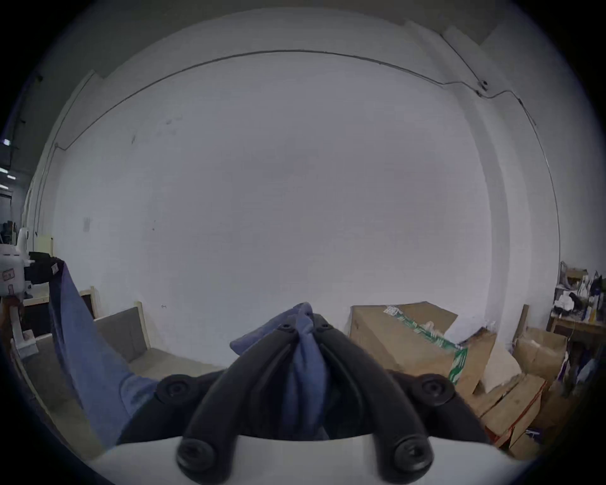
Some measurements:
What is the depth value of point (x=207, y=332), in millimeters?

962

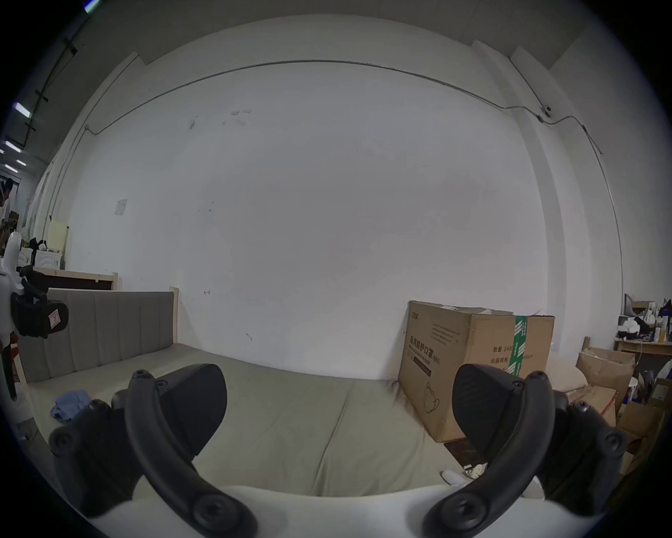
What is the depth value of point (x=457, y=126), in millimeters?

1227

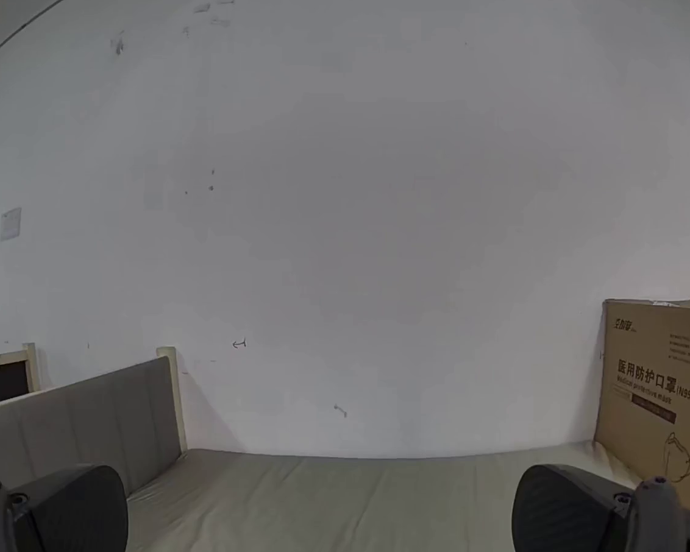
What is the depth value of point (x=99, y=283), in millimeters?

1165

